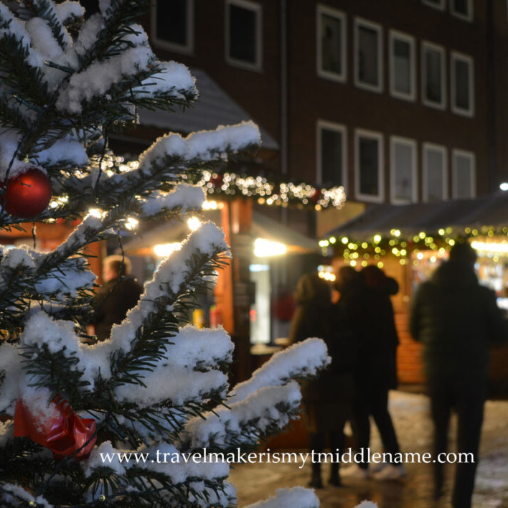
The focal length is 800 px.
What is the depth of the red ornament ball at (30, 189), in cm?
136.7
